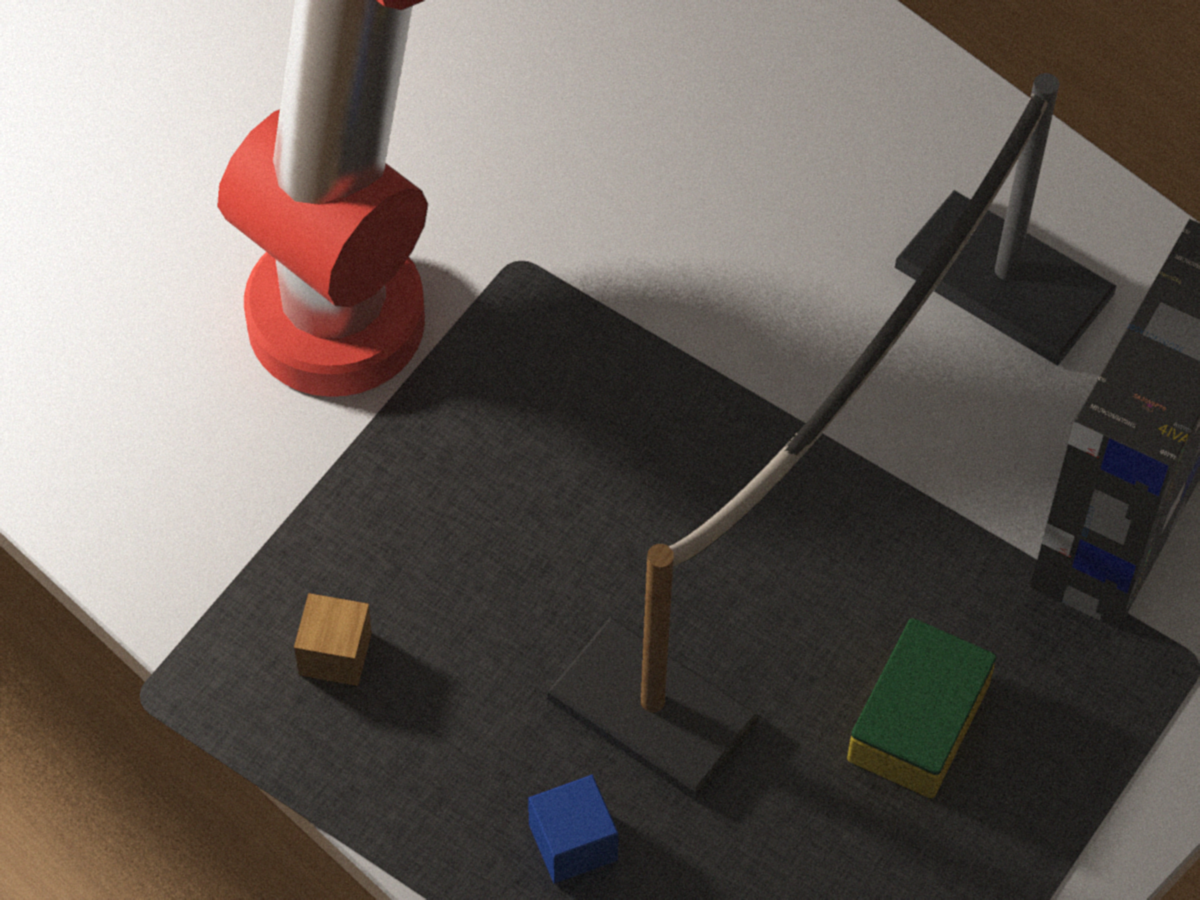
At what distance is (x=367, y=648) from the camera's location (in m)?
1.93

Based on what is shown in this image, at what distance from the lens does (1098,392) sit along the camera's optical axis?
179.2 cm

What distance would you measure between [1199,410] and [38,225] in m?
0.78

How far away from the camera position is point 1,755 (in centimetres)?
259.5

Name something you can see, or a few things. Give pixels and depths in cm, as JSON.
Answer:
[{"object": "cube", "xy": [573, 829], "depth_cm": 182.4}, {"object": "box", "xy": [1130, 451], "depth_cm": 177.7}]

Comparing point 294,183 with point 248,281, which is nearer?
point 294,183

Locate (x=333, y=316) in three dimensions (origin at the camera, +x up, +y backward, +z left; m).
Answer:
(0.084, -1.980, 0.167)

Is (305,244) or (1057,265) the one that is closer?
(305,244)

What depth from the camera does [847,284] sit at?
2069 millimetres

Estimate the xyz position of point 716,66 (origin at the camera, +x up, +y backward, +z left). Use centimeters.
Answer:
(26.3, -215.9, -8.0)

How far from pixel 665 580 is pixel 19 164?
0.62m

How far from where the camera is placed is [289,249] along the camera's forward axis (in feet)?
6.25

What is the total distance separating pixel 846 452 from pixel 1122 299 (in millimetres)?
220

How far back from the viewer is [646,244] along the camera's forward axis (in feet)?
6.83

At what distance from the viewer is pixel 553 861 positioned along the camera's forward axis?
182.1cm

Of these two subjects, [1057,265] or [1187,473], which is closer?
[1187,473]

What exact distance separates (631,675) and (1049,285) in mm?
394

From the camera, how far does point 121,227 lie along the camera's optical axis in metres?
2.09
